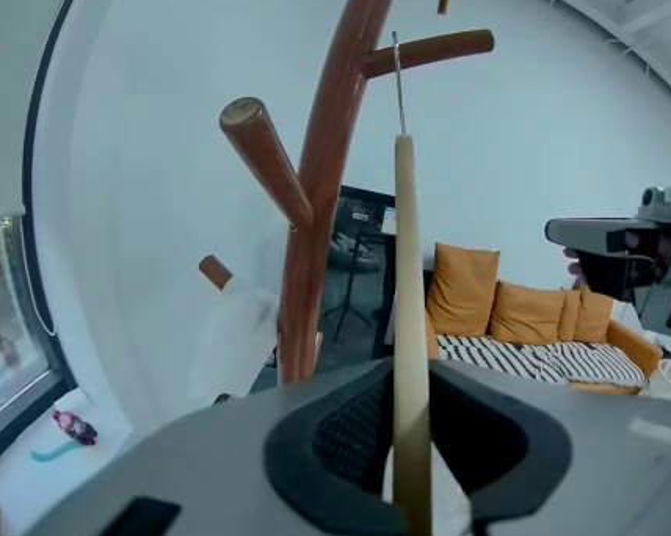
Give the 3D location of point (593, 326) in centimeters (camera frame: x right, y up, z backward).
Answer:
(174.7, -49.0, -101.9)

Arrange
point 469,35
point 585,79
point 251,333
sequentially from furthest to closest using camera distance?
point 585,79, point 251,333, point 469,35

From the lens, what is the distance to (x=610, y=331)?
0.979m

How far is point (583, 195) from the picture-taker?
3.151 feet

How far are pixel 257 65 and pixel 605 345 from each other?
9.153 feet

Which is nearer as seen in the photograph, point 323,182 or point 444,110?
point 323,182

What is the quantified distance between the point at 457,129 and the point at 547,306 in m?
1.226

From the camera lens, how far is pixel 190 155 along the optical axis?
1092 mm

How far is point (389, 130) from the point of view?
3.738 ft

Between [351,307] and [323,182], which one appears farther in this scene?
[351,307]

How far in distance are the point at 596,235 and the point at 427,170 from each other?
3.897ft

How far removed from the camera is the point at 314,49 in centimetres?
101.7

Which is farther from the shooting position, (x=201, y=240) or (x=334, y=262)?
(x=201, y=240)

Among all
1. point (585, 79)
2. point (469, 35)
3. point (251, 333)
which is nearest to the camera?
point (469, 35)

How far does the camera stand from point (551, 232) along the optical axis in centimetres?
16.5

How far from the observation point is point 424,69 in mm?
998

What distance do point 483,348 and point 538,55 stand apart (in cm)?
193.1

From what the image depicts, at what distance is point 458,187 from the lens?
3.765 ft

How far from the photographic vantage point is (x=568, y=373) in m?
0.779

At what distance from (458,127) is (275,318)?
1394 millimetres

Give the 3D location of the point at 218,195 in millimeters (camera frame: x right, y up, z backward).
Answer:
(-574, 334, -1113)

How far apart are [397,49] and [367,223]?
2.712 ft

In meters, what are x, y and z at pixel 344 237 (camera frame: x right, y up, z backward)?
(0.033, 0.125, -0.972)
